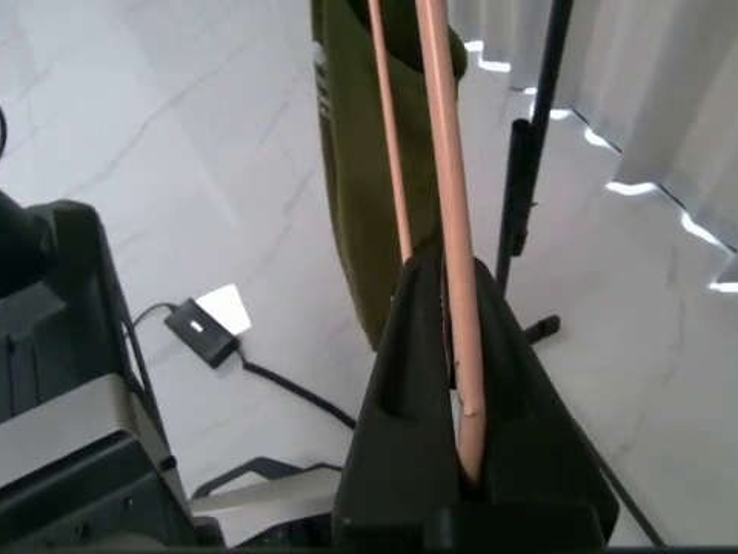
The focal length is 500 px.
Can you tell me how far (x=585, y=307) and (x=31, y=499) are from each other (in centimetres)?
119.9

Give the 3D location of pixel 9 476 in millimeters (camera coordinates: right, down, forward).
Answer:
(-250, 139, 357)

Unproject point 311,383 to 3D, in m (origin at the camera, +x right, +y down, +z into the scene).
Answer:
(-0.140, 0.264, 1.238)

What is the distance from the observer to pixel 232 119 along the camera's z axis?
1.782 metres

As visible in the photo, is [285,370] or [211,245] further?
[211,245]

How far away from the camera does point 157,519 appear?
352mm

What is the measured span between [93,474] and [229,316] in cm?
102.3

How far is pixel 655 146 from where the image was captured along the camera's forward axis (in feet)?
4.175

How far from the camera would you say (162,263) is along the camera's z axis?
1.488 metres

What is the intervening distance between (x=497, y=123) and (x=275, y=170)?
748 mm

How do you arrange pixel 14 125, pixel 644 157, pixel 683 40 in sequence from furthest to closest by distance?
pixel 14 125
pixel 644 157
pixel 683 40

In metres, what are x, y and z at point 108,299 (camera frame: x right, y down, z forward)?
(-0.226, 0.019, 0.444)

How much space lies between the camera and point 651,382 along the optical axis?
1122 mm

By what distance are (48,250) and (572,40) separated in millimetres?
1436

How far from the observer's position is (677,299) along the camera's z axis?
1.212m

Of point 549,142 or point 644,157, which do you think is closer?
point 644,157

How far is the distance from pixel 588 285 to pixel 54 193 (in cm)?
171.4

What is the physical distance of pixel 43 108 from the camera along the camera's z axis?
6.408 ft

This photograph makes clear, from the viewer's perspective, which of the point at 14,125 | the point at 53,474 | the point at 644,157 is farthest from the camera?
the point at 14,125

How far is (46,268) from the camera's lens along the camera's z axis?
17.72 inches

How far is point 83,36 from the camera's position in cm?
218.2

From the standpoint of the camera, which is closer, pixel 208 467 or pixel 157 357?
pixel 208 467

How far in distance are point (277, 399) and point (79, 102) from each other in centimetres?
149.3
